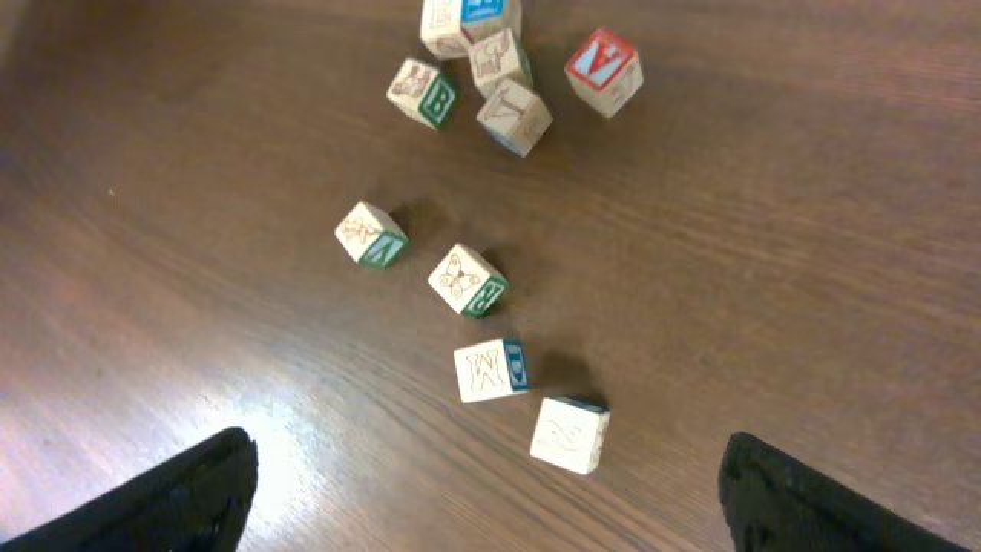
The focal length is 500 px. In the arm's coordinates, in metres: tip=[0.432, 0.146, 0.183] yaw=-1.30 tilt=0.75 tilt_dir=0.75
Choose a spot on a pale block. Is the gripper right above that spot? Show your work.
Pale block: pixel (570, 428)
Going straight down, the gripper lands at: (628, 410)
Offset right in the picture ≈ -0.025 m
Offset up in the picture ≈ -0.008 m
Picture right, in the arm's axes = (cos(yaw), sin(yaw)) = (cos(-1.30), sin(-1.30)) = (0.267, -0.964)
Picture up, in the arm's axes = (-sin(yaw), cos(yaw)) = (0.964, 0.267)
Move = offset right × picture right + offset up × picture up = -0.025 × (0.267, -0.964) + (-0.008) × (0.964, 0.267) = (-0.014, 0.022) m
New position = tip + move = (0.432, 0.146) + (-0.014, 0.022) = (0.418, 0.168) m
Distance to move = √((-0.014)² + 0.022²) = 0.026 m
Lined up (within 0.02 m)? 0.026 ≥ 0.02, so no
